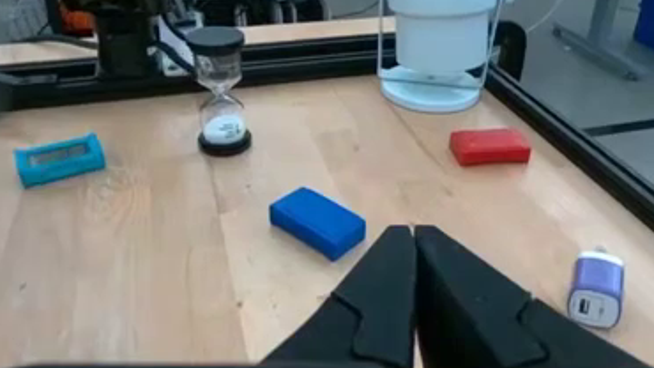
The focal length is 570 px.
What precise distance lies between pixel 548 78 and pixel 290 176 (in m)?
2.456

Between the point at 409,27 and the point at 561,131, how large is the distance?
171 mm

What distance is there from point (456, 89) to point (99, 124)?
349 mm

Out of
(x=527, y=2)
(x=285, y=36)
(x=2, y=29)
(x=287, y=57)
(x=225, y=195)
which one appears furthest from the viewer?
(x=527, y=2)

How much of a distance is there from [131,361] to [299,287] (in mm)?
105

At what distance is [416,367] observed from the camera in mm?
305

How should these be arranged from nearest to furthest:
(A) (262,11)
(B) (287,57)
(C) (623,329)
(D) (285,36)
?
(C) (623,329) < (B) (287,57) < (D) (285,36) < (A) (262,11)

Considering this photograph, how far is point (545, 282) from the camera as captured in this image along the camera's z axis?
370 millimetres

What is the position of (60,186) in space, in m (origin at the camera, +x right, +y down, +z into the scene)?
(-0.207, 0.001, 0.456)

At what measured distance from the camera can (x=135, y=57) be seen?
57.3cm

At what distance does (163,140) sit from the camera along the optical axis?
0.514 meters

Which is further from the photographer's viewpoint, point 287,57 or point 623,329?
point 287,57

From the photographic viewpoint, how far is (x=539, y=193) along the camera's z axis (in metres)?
0.449

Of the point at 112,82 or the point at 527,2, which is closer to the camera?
the point at 112,82

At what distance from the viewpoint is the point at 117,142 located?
51.3cm

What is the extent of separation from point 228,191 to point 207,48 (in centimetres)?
11.3

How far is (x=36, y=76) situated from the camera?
1.891 feet

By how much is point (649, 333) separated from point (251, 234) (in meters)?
0.261

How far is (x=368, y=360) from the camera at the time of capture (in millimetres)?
60

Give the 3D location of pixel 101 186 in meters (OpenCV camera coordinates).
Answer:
(-0.176, 0.001, 0.456)

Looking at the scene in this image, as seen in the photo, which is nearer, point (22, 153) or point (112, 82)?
point (22, 153)

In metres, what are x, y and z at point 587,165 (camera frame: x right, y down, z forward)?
(0.221, -0.016, 0.472)

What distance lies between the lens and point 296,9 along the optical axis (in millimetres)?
2230
